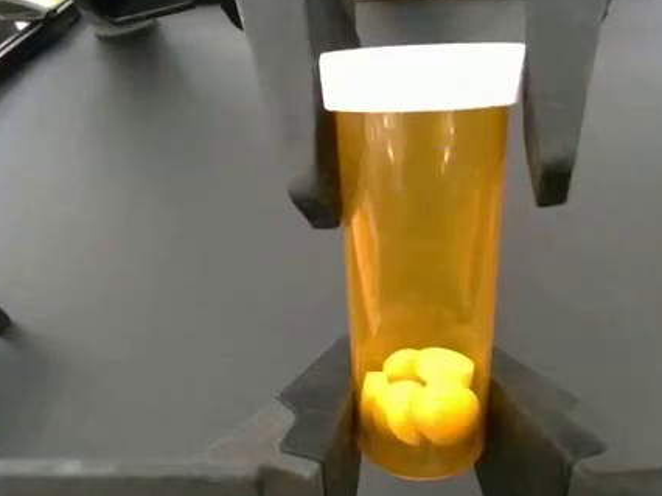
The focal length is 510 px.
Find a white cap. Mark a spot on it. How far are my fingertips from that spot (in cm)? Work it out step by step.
Where the fingertips would meet: at (408, 364), depth ≈ 11.0 cm
White cap: at (448, 76), depth ≈ 6.1 cm
Forward = object depth - fingertip depth = 6.1 - 11.0 = -4.9 cm
Right of the fingertips ≈ 0.0 cm
Down from the fingertips ≈ -4.3 cm
Straight-line distance = √(forward² + right² + down²) = √((-4.9)² + 0.0² + (-4.3)²) = 6.5 cm
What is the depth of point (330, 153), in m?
0.070
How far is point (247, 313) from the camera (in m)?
0.265
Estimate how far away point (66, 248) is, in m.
0.314
